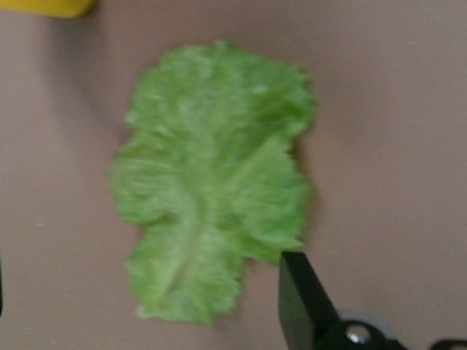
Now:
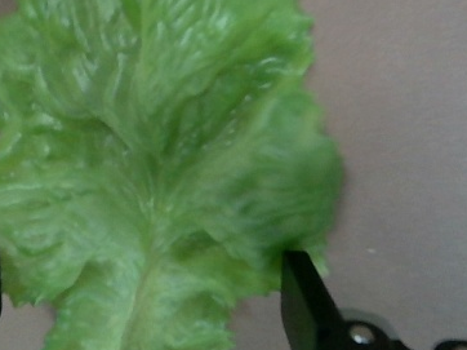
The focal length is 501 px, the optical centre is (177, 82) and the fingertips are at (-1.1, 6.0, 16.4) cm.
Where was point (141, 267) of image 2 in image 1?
[195, 225]
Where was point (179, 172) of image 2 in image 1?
[227, 172]
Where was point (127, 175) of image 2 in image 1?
[197, 168]
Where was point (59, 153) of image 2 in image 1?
[164, 149]
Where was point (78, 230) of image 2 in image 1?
[163, 190]
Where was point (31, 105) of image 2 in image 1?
[155, 119]
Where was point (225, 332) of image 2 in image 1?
[235, 282]
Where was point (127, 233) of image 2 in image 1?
[190, 200]
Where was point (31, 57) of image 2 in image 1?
[161, 92]
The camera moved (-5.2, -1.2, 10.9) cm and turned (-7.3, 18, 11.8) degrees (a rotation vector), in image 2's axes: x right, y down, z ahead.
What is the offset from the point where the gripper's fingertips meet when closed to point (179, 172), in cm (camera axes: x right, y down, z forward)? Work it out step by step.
In image 1: (227, 172)
Lens distortion: small
With the camera's turn undone = (227, 172) rotated by (7.3, -18, -11.8) degrees = (80, 112)
Parallax in x = 80 - 179 = -99 px
Pixels from centre = 80 - 177 = -97 px
Depth = (focal length · move right - pixels from centre · move ahead) / parallax = (501 · (-5.2) - (-97) · 10.9) / (-99) = (-2605.2 - (-1057.3)) / (-99) = -1547.9 / (-99) = 15.6 cm
Right of the camera = (x - centre x) · depth / focal length = (179 - 177) · 15.6 / 501 = 0.1 cm
Down from the camera = (y - centre y) · depth / focal length = (172 - 82) · 15.6 / 501 = 2.8 cm
From the fingertips = (right, down, depth) - fingertips = (0.1, 2.8, 15.6) - (-1.1, 6.0, 16.4) = (1.2, -3.2, -0.8) cm
Between the fingers? no
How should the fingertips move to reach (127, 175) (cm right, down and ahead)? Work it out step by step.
In image 1: (197, 168)
Lens distortion: small
With the camera's turn undone = (197, 168) rotated by (7.3, -18, -11.8) degrees = (49, 116)
Parallax in x = 49 - 127 = -78 px
Pixels from centre = 49 - 177 = -128 px
Depth = (focal length · move right - pixels from centre · move ahead) / parallax = (501 · (-5.2) - (-128) · 10.9) / (-78) = (-2605.2 - (-1395.2)) / (-78) = -1210 / (-78) = 15.5 cm
Right of the camera = (x - centre x) · depth / focal length = (127 - 177) · 15.5 / 501 = -1.5 cm
Down from the camera = (y - centre y) · depth / focal length = (175 - 82) · 15.5 / 501 = 2.9 cm
From the fingertips = (right, down, depth) - fingertips = (-1.5, 2.9, 15.5) - (-1.1, 6.0, 16.4) = (-0.4, -3.1, -0.9) cm
Between the fingers? no
